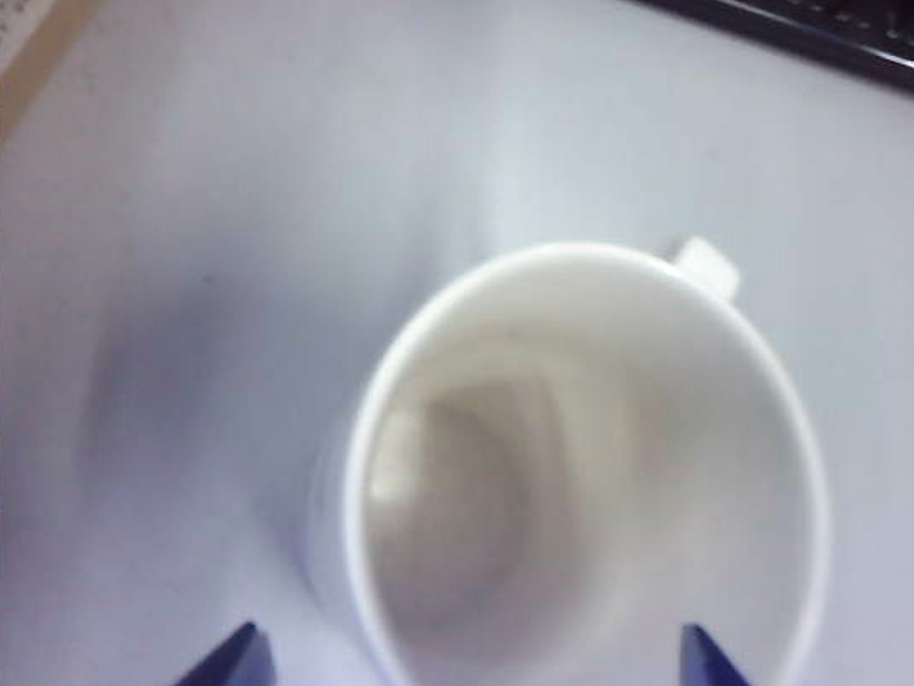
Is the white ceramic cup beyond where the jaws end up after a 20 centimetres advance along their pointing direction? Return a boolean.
False

